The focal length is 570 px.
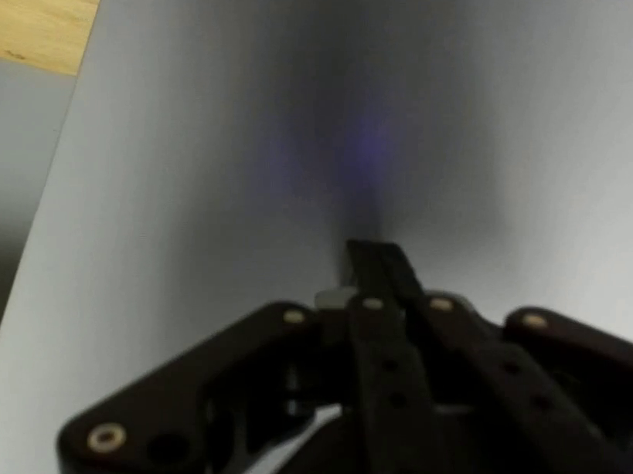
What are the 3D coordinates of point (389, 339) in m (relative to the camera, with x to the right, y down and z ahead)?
(0.014, 0.020, 0.112)

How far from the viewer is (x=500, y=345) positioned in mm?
113

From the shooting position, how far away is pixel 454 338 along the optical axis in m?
0.121

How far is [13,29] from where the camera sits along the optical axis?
0.745 metres

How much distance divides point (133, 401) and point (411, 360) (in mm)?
50

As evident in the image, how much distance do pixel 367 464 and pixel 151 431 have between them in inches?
1.38

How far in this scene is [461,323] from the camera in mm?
127

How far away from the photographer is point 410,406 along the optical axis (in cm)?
9.3

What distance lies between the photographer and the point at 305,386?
124 mm

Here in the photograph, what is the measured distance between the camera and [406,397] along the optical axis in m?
0.095

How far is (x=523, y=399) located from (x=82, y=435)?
0.233ft

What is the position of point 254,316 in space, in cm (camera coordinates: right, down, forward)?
(-1.4, 1.7, 12.4)

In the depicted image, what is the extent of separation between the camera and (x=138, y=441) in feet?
0.286

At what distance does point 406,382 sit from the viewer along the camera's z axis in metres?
0.099

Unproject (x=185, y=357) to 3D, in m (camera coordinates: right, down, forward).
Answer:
(-0.026, 0.024, 0.110)
